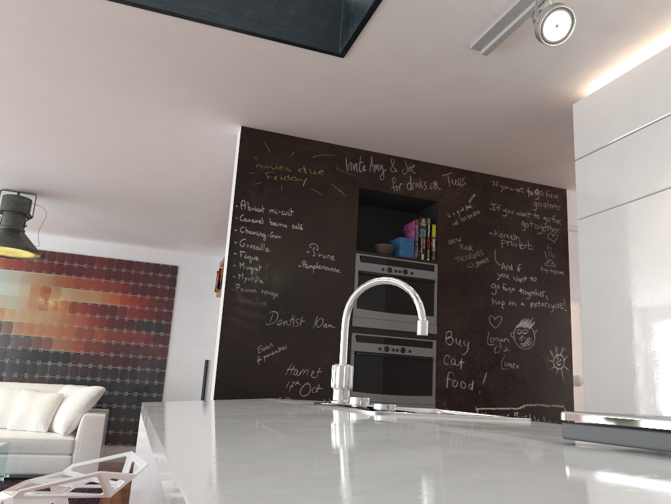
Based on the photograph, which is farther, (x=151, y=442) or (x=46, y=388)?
(x=46, y=388)

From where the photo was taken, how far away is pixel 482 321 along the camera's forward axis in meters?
3.90

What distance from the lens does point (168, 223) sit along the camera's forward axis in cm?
598

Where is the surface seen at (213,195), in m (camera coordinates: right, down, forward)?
(-1.05, -0.48, 5.01)

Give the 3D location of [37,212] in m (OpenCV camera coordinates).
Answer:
(-3.00, -0.40, 5.85)

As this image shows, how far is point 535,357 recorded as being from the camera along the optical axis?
3980 millimetres

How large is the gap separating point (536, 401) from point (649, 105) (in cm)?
216

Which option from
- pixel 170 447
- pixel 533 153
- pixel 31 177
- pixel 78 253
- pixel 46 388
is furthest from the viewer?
pixel 78 253

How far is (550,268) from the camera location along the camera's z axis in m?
4.17

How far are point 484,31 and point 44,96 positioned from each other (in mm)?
2484

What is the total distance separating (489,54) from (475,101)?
1.47 feet

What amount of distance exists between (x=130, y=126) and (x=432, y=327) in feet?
7.63

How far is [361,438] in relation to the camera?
2.76ft

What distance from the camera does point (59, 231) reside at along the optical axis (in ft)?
21.6

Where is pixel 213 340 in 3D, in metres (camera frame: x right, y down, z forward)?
(-1.52, 1.09, 7.21)

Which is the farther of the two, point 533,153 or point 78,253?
point 78,253

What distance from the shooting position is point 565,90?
9.76ft

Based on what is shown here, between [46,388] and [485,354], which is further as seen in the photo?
[46,388]

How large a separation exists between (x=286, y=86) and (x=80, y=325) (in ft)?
15.9

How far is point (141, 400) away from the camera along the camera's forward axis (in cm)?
679

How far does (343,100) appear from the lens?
321 centimetres

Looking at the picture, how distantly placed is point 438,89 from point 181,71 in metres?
1.34

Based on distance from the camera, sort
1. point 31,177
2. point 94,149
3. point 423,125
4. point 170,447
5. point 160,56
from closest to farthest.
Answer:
point 170,447 < point 160,56 < point 423,125 < point 94,149 < point 31,177
